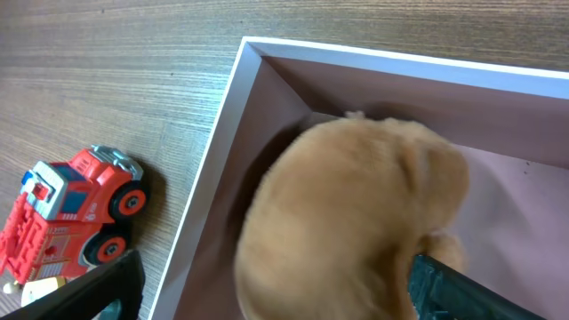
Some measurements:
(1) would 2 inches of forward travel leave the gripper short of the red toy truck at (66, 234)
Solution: yes
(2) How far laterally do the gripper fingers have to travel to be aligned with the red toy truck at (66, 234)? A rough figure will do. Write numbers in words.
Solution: left six inches
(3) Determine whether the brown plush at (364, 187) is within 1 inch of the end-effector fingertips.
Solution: no
